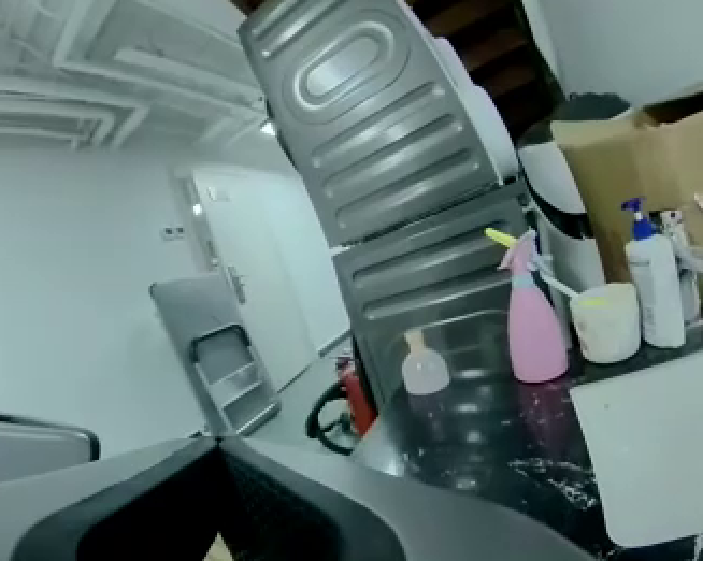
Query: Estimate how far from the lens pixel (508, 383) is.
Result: 52.5 cm
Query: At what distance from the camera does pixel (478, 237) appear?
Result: 82.2 cm
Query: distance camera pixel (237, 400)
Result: 190.7 cm
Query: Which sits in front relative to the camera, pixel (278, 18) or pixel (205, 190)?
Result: Pixel (278, 18)
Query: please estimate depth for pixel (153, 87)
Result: 156.0 cm
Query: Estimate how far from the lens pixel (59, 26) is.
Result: 99.2 cm
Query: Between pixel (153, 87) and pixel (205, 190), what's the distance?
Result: 101.8 cm
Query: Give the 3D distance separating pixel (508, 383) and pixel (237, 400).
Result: 177.9 cm
